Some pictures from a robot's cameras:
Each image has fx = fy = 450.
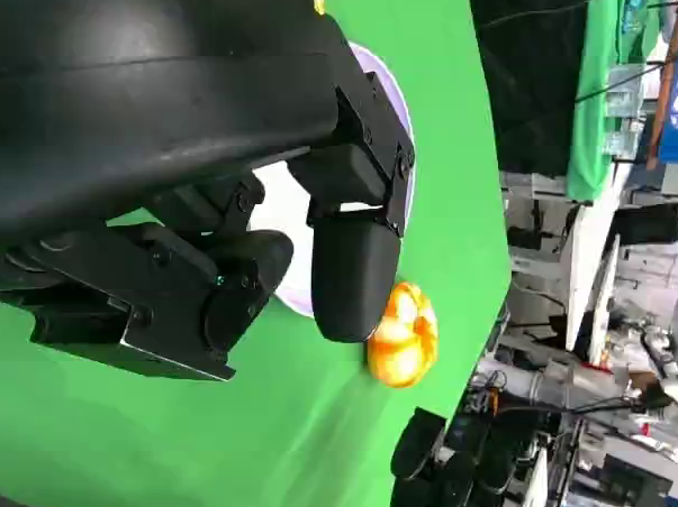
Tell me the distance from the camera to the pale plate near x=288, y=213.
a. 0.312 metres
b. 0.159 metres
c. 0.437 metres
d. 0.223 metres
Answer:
a
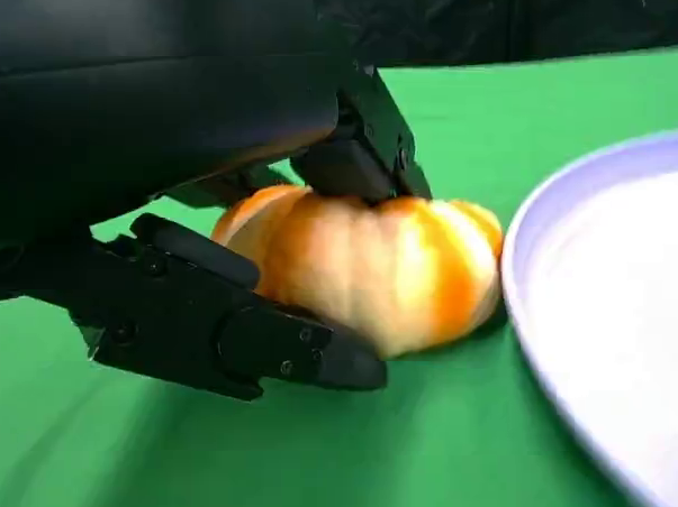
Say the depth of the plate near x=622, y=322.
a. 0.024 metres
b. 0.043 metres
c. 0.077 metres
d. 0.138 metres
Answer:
d
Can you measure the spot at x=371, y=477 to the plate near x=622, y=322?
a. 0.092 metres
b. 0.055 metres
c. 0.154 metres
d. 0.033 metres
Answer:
a
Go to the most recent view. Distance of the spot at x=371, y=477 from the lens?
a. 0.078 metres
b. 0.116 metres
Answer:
b
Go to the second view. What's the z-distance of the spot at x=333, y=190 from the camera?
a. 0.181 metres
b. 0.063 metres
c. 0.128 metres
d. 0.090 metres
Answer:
c
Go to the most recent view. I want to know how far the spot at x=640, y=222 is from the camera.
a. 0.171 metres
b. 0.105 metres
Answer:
a
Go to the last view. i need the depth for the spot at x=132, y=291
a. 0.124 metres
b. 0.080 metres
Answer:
b
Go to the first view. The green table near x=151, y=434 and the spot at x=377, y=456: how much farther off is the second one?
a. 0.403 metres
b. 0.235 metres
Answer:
b
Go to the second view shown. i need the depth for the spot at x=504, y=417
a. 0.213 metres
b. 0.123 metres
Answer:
b
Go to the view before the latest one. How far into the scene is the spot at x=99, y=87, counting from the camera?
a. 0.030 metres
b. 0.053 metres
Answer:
b
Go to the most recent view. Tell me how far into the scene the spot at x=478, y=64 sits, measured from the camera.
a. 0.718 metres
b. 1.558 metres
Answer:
a
